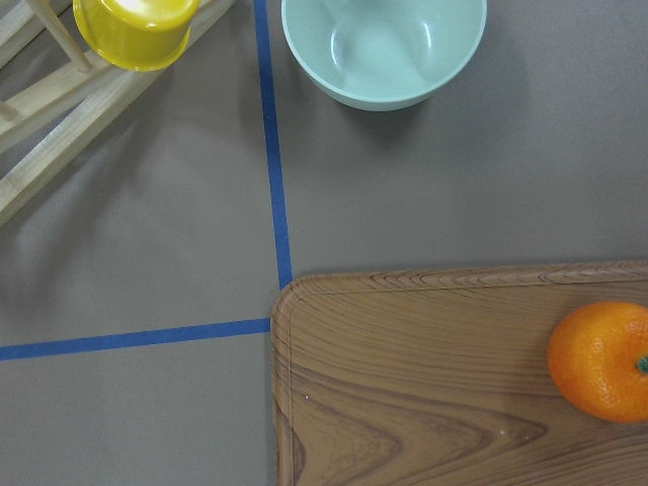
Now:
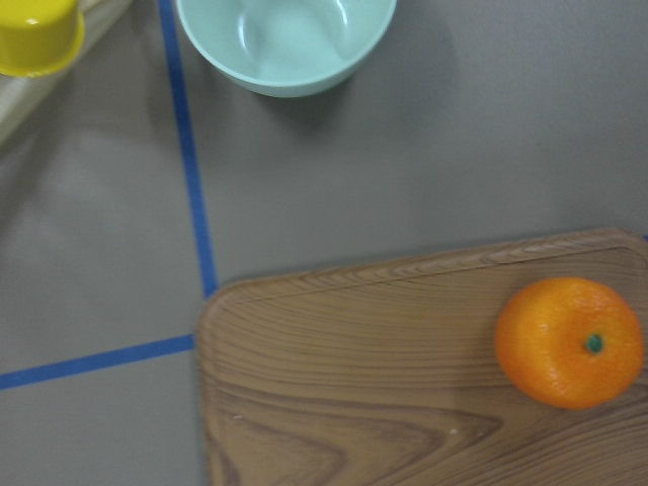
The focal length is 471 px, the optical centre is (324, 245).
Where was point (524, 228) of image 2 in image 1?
[582, 251]
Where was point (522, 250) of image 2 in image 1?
[579, 272]
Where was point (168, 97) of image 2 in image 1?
[259, 100]
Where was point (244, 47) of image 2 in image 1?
[333, 58]
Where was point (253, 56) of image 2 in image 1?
[341, 67]
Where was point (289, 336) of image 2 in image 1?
[356, 330]
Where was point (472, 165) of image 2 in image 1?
[537, 188]
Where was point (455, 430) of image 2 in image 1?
[503, 432]
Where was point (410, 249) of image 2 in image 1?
[472, 261]
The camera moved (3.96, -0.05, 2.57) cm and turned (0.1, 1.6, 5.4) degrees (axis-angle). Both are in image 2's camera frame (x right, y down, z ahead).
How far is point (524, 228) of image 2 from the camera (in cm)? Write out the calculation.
In image 1: (582, 251)
Lens distortion: small
Corrected for the turn = (582, 251) rotated by (-0.1, -1.6, -5.4) degrees = (565, 228)
Shift in x = 565 - 524 = 41 px
Pixels from centre = 565 - 324 = 241 px
Depth = (focal length × move right - pixels from centre × move ahead) / shift = (471 × 3.96 - 241 × 2.57) / 41 = (1865.16 - 619.37) / 41 = 1245.79 / 41 = 30.4 cm
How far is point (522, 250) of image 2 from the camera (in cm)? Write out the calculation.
In image 1: (579, 272)
Lens distortion: small
Corrected for the turn = (579, 272) rotated by (-0.1, -1.6, -5.4) degrees = (564, 249)
Shift in x = 564 - 522 = 42 px
Pixels from centre = 564 - 324 = 240 px
Depth = (focal length × move right - pixels from centre × move ahead) / shift = (471 × 3.96 - 240 × 2.57) / 42 = (1865.16 - 616.8) / 42 = 1248.36 / 42 = 29.7 cm
